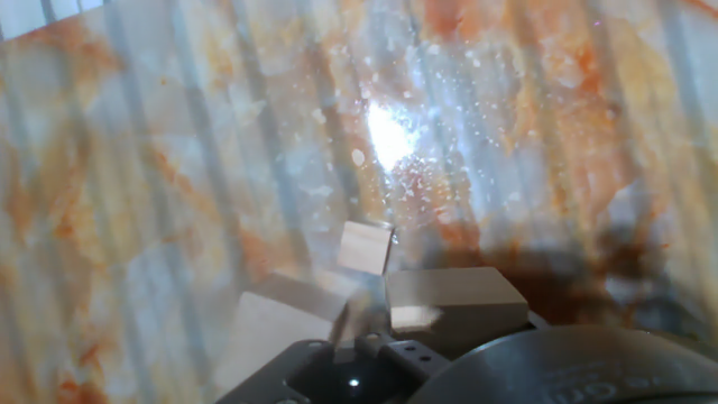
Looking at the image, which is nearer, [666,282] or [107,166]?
[666,282]

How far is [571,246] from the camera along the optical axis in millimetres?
336

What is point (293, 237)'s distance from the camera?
35.5 cm

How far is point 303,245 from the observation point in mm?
355

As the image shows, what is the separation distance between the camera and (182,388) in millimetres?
367

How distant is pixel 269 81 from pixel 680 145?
0.274m

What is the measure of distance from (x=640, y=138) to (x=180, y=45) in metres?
0.317

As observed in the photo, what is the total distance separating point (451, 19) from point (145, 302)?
0.292 metres

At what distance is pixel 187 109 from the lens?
0.360 m

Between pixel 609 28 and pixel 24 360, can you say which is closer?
pixel 609 28

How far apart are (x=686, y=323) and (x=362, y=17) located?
0.293m

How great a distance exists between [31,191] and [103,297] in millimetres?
95

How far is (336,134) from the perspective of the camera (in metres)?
0.350

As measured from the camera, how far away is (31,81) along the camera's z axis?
0.371 meters

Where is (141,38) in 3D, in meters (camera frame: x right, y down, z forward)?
(-0.159, -0.117, 0.361)

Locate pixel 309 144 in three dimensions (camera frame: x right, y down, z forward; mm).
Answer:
(-40, -42, 352)

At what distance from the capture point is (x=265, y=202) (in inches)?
14.03

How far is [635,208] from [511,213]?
7.9 centimetres

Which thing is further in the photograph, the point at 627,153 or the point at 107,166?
the point at 107,166

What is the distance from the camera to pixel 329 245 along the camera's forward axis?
0.353 m

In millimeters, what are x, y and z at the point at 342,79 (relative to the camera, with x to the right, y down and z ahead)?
(-16, -86, 348)
